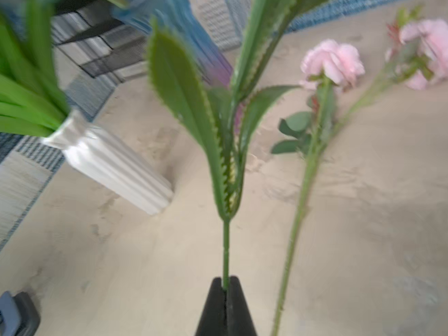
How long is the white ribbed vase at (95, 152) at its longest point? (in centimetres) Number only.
18.0
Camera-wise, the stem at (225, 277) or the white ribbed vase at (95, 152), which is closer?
stem
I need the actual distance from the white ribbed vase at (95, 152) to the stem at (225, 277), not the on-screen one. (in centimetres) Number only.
25.4
